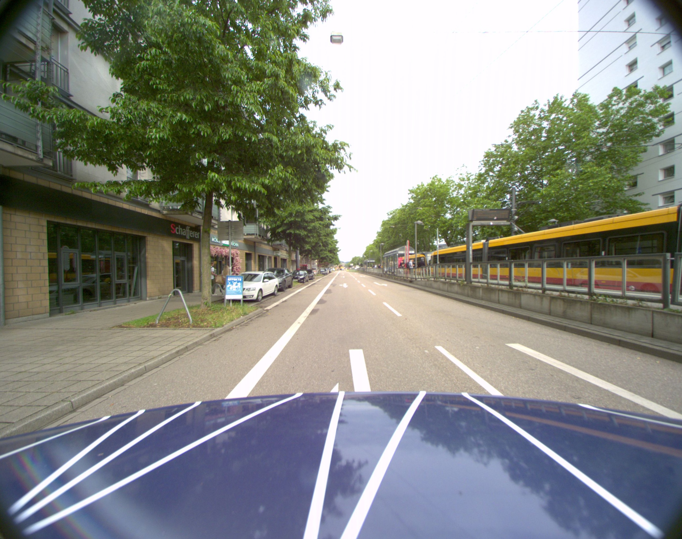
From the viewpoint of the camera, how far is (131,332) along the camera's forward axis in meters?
6.27

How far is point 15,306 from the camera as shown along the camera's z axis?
258 inches

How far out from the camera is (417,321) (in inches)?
284

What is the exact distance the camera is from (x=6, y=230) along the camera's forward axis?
6.41 metres

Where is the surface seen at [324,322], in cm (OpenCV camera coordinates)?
(-57, 159, 761)

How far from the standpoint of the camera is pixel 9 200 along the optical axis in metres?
6.39

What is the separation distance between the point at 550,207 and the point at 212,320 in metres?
33.5

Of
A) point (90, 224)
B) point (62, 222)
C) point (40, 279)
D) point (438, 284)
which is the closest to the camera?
point (40, 279)

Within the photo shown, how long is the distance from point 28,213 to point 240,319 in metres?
6.45

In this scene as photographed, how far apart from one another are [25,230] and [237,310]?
240 inches

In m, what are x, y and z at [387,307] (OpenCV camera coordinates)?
(1.84, 1.45, 9.79)

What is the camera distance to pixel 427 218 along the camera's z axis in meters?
41.3

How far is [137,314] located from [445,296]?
496 inches

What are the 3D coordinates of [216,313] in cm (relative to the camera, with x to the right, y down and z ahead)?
(-423, 136, 802)

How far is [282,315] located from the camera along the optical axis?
9.01 meters

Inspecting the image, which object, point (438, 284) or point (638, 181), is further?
point (638, 181)

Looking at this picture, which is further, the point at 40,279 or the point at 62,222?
the point at 62,222

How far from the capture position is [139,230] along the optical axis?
10409 millimetres

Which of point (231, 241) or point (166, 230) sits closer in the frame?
point (231, 241)

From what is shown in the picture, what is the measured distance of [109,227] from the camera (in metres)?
9.10

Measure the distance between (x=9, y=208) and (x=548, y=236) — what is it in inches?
833

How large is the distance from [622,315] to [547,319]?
174 centimetres

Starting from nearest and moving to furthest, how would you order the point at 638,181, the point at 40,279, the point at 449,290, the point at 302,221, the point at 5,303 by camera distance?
1. the point at 5,303
2. the point at 40,279
3. the point at 449,290
4. the point at 302,221
5. the point at 638,181
